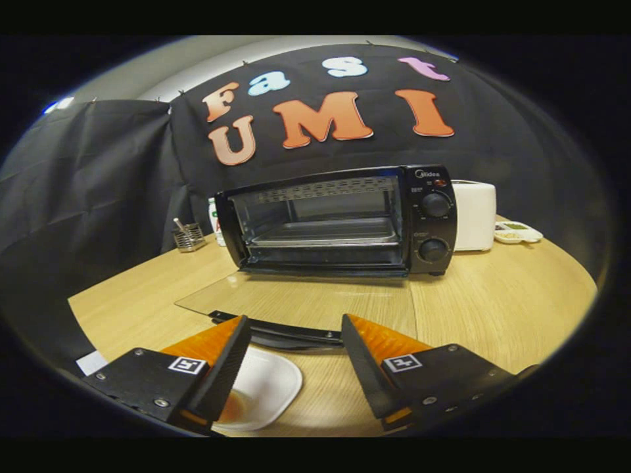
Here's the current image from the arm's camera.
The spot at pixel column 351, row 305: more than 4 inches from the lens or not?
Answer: Yes
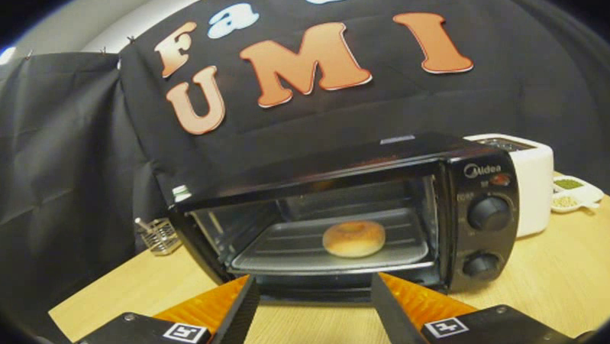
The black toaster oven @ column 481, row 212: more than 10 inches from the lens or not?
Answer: No
